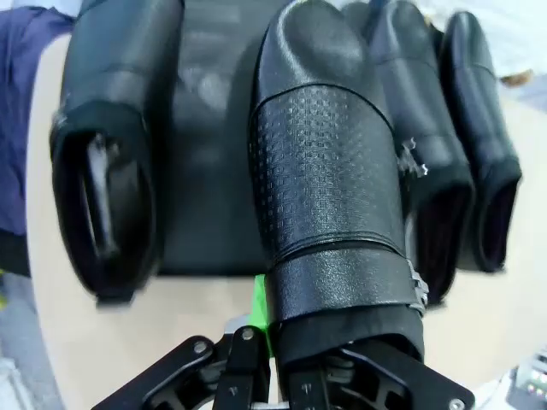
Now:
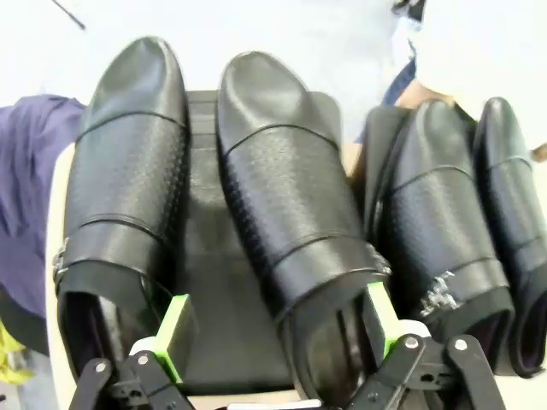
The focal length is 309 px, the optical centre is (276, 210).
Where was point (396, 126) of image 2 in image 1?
[369, 20]
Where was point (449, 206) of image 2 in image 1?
[413, 86]
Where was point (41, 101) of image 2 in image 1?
[20, 11]
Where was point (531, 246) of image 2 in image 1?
[490, 138]
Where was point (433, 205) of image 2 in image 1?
[399, 84]
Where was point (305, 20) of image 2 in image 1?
out of view
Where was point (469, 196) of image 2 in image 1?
[433, 82]
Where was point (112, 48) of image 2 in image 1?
out of view
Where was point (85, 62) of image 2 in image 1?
out of view
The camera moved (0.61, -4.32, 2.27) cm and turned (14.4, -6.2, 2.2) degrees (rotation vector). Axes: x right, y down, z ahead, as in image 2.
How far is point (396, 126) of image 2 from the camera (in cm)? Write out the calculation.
Same point in image 1: (369, 20)
Lens distortion: too large to triangulate
Depth ≈ 23.7 cm
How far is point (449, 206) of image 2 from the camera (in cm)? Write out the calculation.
Same point in image 1: (413, 86)
Lens distortion: too large to triangulate
Depth ≈ 19.0 cm
